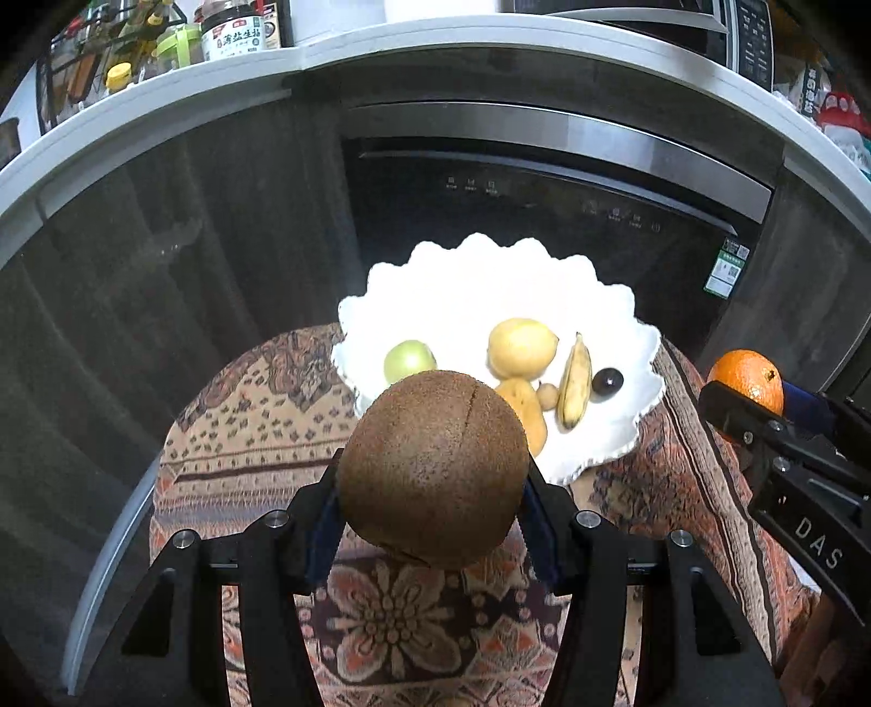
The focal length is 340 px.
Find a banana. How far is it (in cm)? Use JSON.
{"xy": [576, 384], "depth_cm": 26.3}
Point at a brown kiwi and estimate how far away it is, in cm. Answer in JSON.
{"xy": [434, 465], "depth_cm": 7.9}
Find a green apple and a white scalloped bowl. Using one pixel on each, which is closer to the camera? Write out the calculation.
Green apple: at (409, 357), depth ~ 27.0 cm
White scalloped bowl: at (446, 298), depth ~ 34.9 cm
Compare the depths: 27.0 < 34.9
Answer: green apple
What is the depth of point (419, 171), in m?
0.401
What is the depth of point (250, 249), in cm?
38.6
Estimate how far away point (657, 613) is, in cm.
4.5
